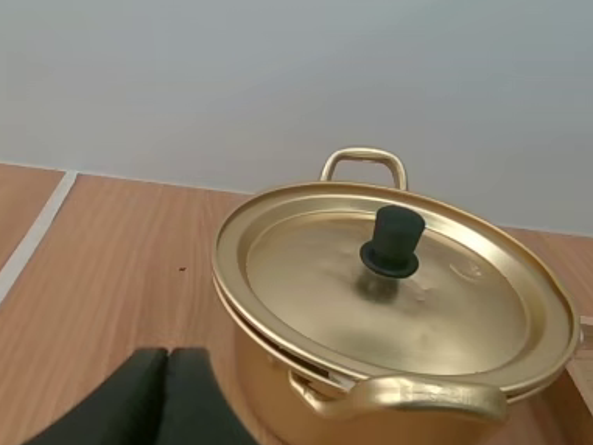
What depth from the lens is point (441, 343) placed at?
252 millimetres

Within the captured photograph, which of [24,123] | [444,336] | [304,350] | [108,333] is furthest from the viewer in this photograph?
[24,123]

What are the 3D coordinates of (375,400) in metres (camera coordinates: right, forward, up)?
(0.026, 0.202, -0.059)

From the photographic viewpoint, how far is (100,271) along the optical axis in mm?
373

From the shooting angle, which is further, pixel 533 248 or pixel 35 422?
pixel 533 248

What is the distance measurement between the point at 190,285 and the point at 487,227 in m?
0.18

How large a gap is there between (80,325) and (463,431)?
207mm

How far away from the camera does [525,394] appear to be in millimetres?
235

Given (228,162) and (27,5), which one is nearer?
(27,5)

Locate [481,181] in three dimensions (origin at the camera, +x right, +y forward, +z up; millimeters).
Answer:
(145, 493, 32)

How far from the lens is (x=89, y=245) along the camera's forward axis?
395 mm

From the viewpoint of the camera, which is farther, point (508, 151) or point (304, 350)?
point (508, 151)

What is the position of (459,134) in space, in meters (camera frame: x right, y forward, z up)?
(0.122, 0.473, 0.067)

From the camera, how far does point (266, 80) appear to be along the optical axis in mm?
447

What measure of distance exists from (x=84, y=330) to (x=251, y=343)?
0.388ft

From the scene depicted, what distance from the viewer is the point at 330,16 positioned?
42.5 centimetres

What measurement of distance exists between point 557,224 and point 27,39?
0.44m

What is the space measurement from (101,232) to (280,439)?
208 mm

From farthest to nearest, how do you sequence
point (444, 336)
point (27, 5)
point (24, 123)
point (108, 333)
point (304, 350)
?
point (24, 123) > point (27, 5) > point (108, 333) > point (444, 336) > point (304, 350)

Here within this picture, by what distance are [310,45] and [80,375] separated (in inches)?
10.78

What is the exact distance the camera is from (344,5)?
0.42 m

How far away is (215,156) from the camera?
1.568 feet

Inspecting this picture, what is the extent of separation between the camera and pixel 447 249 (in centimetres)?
32.4
